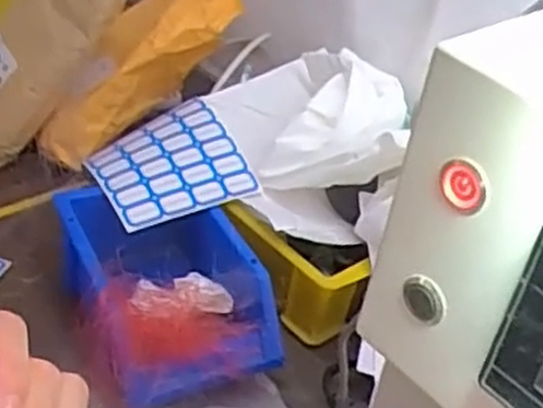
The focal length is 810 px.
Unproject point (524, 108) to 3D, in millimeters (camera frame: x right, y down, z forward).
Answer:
(87, -33, 285)

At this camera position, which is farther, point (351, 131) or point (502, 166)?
point (351, 131)

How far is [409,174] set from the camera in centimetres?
33.1

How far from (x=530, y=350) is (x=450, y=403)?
0.068 metres

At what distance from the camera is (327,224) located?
25.26 inches

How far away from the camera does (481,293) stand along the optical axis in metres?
0.325

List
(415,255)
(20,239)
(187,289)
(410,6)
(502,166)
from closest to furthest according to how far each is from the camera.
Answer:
(502,166) < (415,255) < (187,289) < (20,239) < (410,6)

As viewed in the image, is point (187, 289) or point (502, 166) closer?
point (502, 166)

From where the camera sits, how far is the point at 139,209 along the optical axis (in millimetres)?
618

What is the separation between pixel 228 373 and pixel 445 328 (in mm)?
251

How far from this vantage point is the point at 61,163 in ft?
2.465

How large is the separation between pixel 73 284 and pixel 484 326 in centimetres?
40.0

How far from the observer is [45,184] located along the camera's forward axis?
70.7 centimetres

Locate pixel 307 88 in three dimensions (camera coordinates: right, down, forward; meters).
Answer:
(0.032, -0.104, 0.731)

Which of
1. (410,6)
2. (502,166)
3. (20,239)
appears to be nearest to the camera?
(502,166)

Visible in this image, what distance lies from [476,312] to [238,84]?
1.529 ft

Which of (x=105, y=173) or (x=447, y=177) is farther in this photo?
(x=105, y=173)

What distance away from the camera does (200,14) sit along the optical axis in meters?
0.735

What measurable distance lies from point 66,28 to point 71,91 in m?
0.061

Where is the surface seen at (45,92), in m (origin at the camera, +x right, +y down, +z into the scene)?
(-0.201, -0.099, 0.710)

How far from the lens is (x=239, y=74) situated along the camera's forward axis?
78.5 centimetres

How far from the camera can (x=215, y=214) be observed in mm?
638

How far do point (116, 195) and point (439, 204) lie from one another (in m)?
0.355
